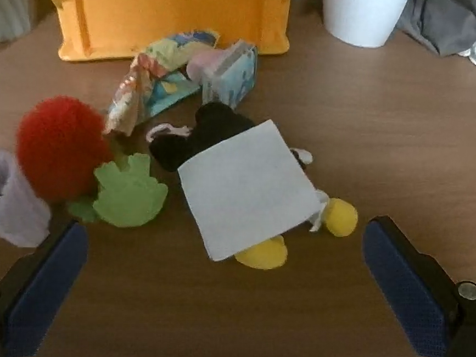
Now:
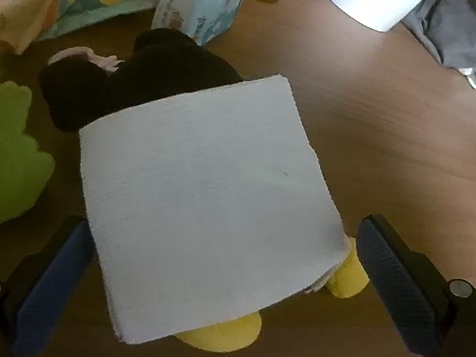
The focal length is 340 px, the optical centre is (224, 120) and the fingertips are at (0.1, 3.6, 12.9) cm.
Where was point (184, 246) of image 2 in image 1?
[236, 210]
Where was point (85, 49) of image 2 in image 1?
[167, 125]
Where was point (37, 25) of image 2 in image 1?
[134, 117]
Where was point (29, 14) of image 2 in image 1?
[130, 113]
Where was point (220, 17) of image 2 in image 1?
[244, 84]
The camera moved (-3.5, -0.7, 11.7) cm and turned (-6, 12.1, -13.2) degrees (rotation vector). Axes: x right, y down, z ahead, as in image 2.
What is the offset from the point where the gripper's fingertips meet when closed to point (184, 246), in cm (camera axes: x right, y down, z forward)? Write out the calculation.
Same point in image 1: (236, 210)
Lens distortion: small
Corrected for the turn = (236, 210) rotated by (6, -12.1, 13.2) degrees = (148, 167)
Disparity in y = 167 - 246 = -79 px
Pixels from centre = 167 - 120 = 47 px
Depth = (focal length · move down - pixels from centre · move ahead) / disparity = (340 · (-0.7) - 47 · 11.7) / (-79) = (-238 - 549.9) / (-79) = -787.9 / (-79) = 10.0 cm
Right of the camera ≈ -1.2 cm
Down from the camera ≈ 3.9 cm
Offset = (right, down, depth) - fingertips = (-1.2, 3.9, 10.0) - (0.1, 3.6, 12.9) = (-1.3, 0.3, -2.9) cm
Between the fingers? maybe
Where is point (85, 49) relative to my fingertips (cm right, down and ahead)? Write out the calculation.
Same point in image 1: (167, 125)
Lens distortion: too large to triangulate
Depth ≈ 16.9 cm
Right of the camera ≈ -7.5 cm
Down from the camera ≈ -3.8 cm
Offset = (right, down, depth) - fingertips = (-7.5, -3.8, 16.9) - (0.1, 3.6, 12.9) = (-7.6, -7.4, 4.0) cm
Between the fingers? no
